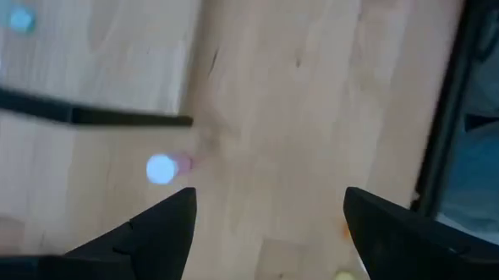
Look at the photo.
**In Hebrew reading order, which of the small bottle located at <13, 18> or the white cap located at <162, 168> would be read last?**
the small bottle

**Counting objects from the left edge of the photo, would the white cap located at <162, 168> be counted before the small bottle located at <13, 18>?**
no

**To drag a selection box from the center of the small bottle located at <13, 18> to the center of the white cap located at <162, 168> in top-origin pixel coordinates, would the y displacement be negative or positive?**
positive

